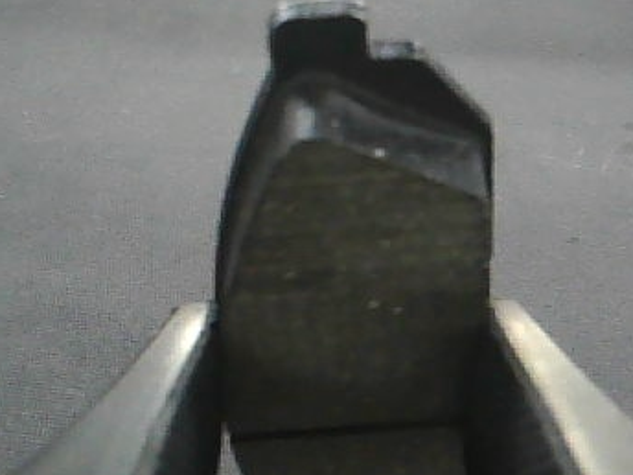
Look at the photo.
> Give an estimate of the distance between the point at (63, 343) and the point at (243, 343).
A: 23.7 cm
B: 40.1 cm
B: 40.1 cm
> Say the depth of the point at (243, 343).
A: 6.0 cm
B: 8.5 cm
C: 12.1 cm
C: 12.1 cm
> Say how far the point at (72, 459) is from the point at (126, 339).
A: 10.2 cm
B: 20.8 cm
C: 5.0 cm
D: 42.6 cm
D: 42.6 cm
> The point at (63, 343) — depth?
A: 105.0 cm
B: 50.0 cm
B: 50.0 cm
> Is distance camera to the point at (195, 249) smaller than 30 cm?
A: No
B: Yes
A: No
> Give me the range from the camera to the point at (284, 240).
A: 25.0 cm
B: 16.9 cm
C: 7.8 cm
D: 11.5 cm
D: 11.5 cm
